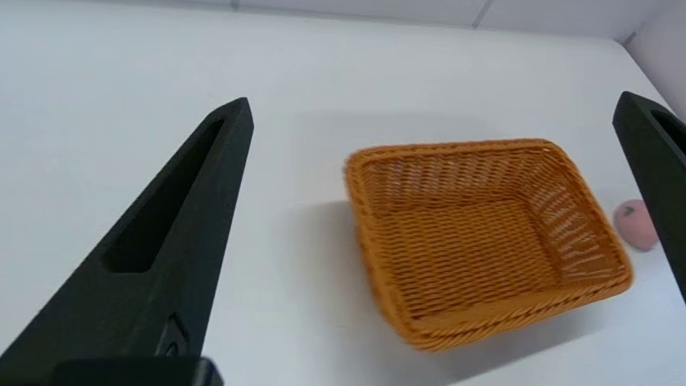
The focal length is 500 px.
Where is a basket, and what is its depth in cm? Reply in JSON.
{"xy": [487, 239], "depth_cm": 56.8}
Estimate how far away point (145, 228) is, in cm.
8.4
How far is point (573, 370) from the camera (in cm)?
53.0
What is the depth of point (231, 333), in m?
0.43
